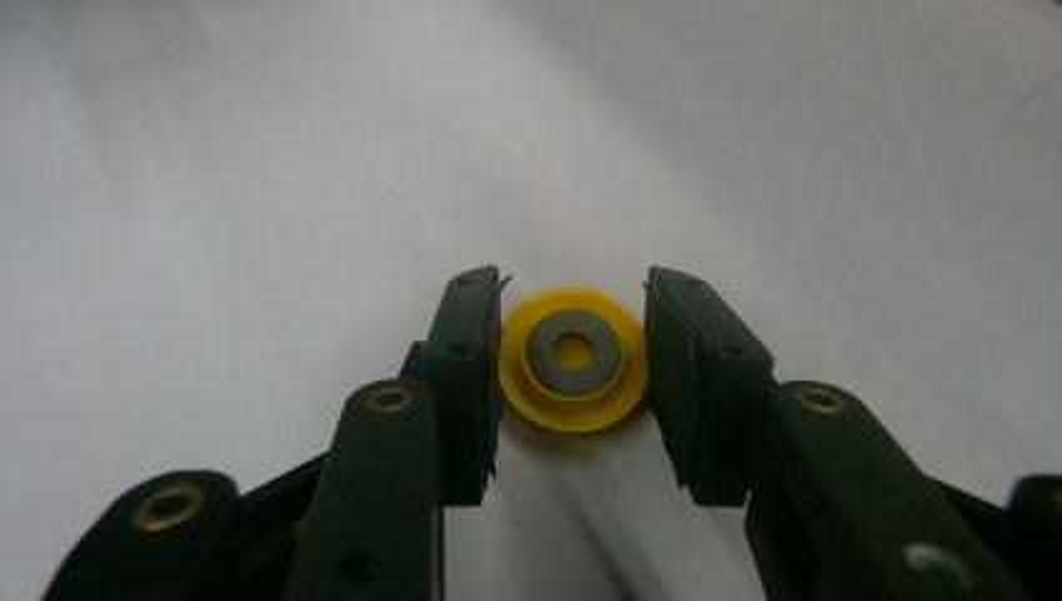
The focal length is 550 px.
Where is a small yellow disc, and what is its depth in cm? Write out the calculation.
Pixel: (572, 409)
Endpoints: (573, 286), (573, 431)
Span in pixels = 431 - 286 = 145 px
Actual span ≈ 2.5 cm
Distance from the camera = focal length · actual span / span in pixels = 550 · 2.5 / 145 = 9.5 cm
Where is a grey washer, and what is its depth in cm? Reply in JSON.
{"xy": [552, 359], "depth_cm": 9.0}
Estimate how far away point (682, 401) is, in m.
0.076
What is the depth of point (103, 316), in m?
0.114
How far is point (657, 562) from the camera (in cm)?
9.2
